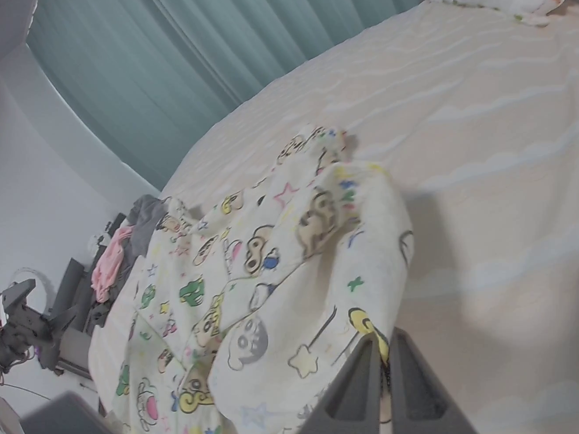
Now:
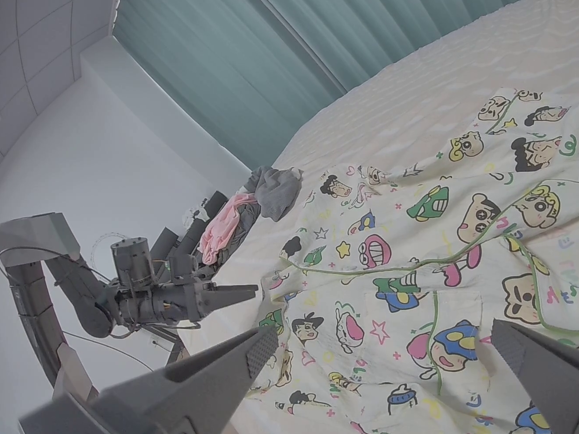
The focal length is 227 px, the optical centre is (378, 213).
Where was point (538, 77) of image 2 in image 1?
[349, 108]
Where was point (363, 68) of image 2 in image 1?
[257, 79]
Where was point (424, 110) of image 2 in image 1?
[258, 144]
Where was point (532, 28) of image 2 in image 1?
[386, 45]
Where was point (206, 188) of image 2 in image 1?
[110, 210]
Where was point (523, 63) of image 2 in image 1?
[347, 90]
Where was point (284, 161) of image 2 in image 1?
[169, 186]
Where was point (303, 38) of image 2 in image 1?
[198, 49]
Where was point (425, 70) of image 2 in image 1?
[290, 91]
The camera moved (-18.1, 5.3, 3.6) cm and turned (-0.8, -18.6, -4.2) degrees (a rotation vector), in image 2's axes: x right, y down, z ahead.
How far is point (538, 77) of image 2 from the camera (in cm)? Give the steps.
Same point in image 1: (349, 108)
Lens distortion: too large to triangulate
Estimated depth ≈ 27.8 cm
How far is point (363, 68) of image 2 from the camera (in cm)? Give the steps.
Same point in image 1: (257, 79)
Lens distortion: too large to triangulate
Estimated depth ≈ 137.1 cm
